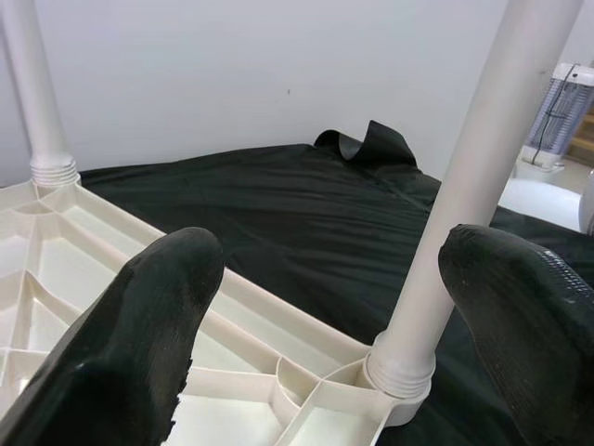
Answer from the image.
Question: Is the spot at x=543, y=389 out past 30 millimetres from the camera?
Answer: Yes.

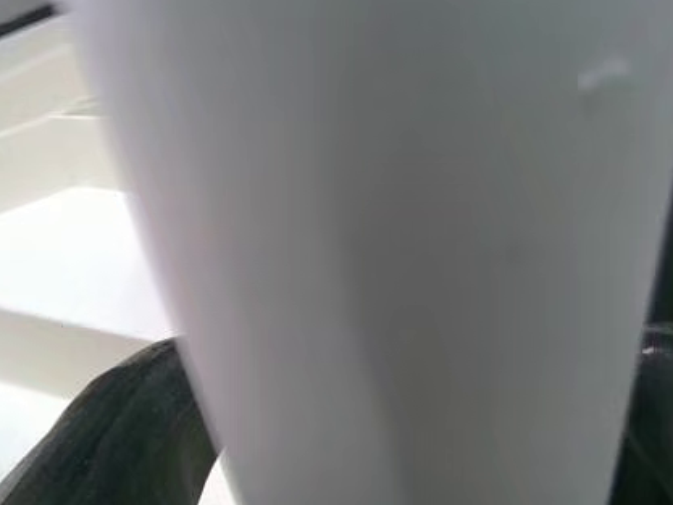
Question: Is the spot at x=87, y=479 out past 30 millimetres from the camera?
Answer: Yes.

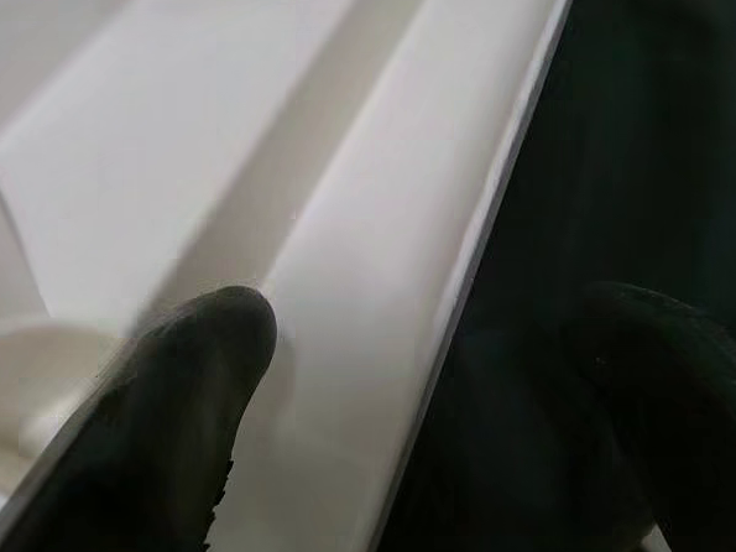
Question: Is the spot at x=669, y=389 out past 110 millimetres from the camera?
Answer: No.

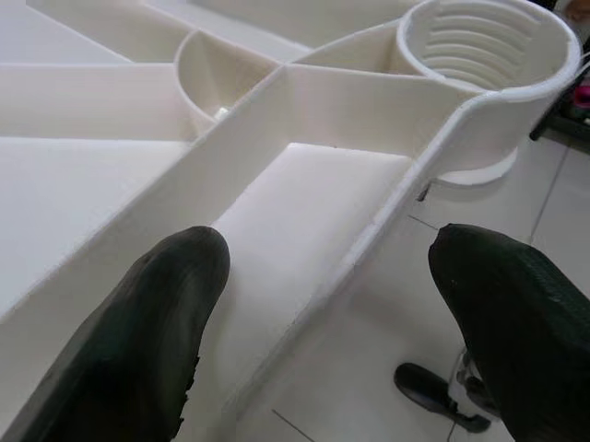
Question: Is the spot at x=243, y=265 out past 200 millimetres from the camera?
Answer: No.

